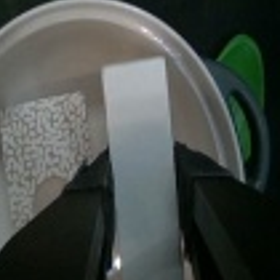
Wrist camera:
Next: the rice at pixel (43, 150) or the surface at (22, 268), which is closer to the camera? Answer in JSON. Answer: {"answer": "surface at (22, 268)"}
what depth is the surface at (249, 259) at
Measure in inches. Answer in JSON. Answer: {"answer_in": 3.2}
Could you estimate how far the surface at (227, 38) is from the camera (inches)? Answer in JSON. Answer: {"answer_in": 7.8}
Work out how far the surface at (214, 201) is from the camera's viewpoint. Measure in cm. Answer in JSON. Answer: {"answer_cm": 10.3}
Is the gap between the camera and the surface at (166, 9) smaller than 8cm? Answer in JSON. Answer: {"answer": false}
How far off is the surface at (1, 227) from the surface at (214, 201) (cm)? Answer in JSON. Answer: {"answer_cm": 9.8}
